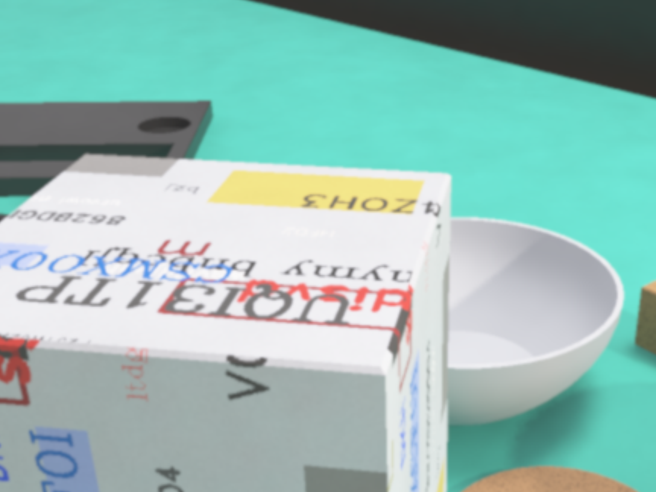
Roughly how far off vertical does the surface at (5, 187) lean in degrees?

0 deg

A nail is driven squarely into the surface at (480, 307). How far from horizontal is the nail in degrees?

45 deg

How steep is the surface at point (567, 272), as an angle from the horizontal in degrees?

69 deg

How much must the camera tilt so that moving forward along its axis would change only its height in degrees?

65 deg

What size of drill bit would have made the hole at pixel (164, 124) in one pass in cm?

4 centimeters

